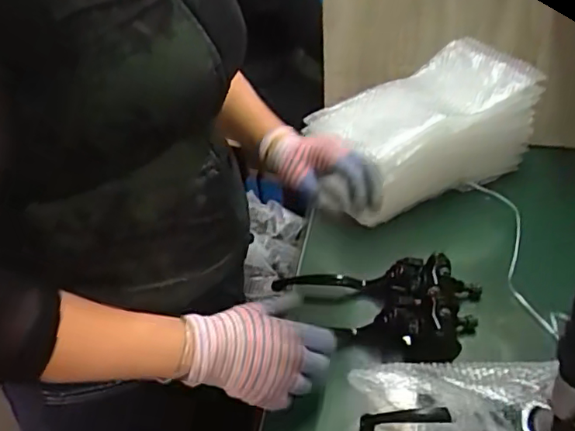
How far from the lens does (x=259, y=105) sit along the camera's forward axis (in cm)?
69.4

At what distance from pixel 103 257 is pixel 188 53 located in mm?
189

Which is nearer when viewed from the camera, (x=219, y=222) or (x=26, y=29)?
(x=26, y=29)

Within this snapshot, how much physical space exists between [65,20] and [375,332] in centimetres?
47.3

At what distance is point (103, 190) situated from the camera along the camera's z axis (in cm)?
47.6

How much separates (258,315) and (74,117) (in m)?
0.264

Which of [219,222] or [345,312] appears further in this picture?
[345,312]

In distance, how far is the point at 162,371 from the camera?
49.1 centimetres

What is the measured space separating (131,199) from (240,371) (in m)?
0.186

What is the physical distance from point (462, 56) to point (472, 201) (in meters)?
0.307

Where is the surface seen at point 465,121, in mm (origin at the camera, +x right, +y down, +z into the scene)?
(274, -145, 875)

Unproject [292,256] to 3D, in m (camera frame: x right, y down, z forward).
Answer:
(0.010, 0.086, 1.199)

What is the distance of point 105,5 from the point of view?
1.259ft

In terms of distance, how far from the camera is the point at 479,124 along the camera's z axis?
0.889 metres

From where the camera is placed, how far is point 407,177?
0.857 m

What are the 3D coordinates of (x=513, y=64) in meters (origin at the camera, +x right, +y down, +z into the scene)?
(0.394, -0.264, 0.991)

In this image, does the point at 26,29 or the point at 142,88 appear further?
the point at 142,88

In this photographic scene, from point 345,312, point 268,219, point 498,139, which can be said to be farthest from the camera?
point 268,219

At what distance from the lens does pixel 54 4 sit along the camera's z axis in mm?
354

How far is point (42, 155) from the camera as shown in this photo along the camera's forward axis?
1.310 ft

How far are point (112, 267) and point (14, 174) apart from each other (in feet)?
0.405

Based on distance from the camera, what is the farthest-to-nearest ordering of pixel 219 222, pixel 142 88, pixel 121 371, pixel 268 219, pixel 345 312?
pixel 268 219, pixel 345 312, pixel 219 222, pixel 121 371, pixel 142 88

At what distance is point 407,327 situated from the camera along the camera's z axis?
653 millimetres
